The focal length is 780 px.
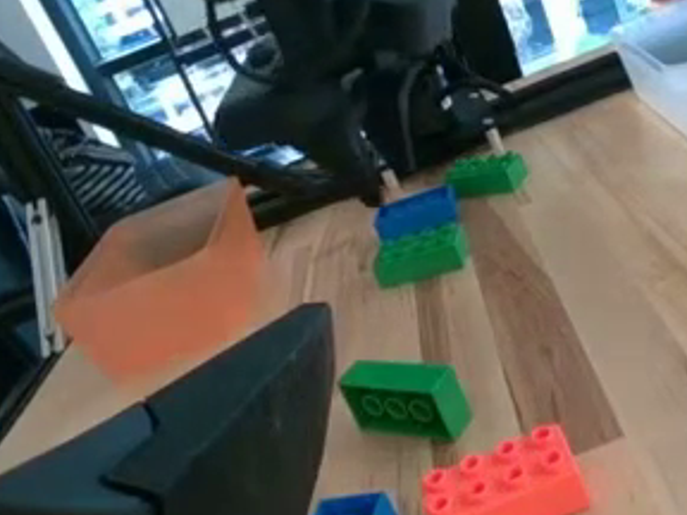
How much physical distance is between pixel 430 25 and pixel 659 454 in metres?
0.275

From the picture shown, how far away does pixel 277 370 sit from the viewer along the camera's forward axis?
8.8 cm

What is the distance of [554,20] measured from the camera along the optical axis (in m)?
3.036

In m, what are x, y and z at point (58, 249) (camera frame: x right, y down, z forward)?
(-0.263, -0.010, 0.781)

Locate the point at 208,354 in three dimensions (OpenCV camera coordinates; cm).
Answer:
(-9.6, 7.0, 59.9)

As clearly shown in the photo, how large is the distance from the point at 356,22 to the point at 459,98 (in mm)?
325

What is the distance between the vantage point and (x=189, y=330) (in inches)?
23.75

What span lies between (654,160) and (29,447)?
1.603 ft

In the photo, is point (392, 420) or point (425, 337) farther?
point (425, 337)

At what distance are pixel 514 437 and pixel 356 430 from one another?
95 mm

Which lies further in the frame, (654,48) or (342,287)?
(654,48)

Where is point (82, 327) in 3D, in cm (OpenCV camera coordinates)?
(-18.5, 4.9, 60.2)

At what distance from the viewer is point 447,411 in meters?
0.379

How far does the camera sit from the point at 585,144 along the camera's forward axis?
0.638 metres

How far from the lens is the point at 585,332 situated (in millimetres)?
412

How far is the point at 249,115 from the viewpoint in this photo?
448 mm

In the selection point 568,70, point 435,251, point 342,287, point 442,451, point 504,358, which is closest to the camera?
point 442,451

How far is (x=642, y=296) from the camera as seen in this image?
1.365ft

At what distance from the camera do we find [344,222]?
0.715 metres

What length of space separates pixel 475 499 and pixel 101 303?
362 mm

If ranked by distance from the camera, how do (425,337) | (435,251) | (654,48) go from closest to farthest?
1. (425,337)
2. (435,251)
3. (654,48)

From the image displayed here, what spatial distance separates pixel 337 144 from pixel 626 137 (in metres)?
0.286

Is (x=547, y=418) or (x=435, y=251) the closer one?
(x=547, y=418)
